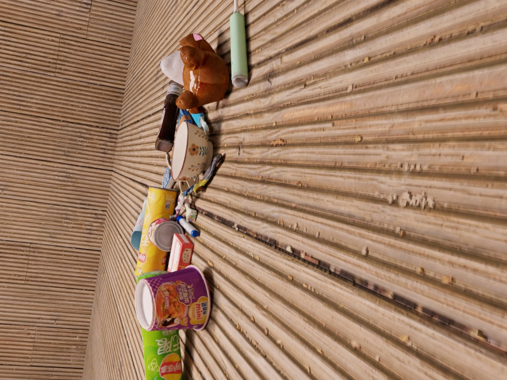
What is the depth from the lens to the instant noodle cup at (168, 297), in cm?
80.7
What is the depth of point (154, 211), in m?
1.107
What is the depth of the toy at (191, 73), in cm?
91.5
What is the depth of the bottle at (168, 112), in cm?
116.9
